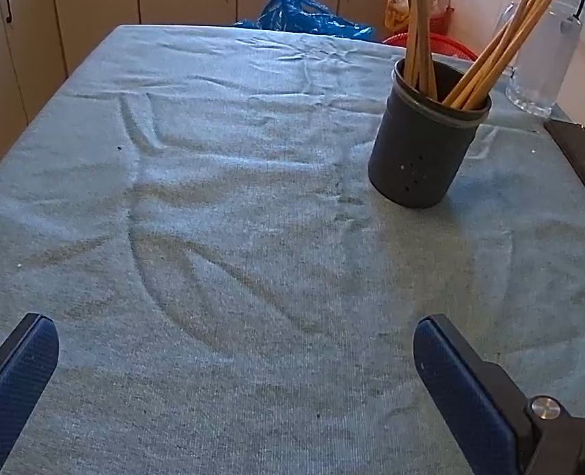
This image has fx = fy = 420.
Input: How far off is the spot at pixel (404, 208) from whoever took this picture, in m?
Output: Roughly 0.34 m.
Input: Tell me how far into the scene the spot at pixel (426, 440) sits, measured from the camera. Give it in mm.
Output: Close to 212 mm.
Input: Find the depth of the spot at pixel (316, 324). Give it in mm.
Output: 258 mm from the camera.
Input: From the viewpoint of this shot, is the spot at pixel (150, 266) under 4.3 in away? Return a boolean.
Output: False
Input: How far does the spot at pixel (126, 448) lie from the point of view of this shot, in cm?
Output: 19 cm from the camera.
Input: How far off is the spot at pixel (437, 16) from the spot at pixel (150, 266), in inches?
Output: They're about 49 in apart.
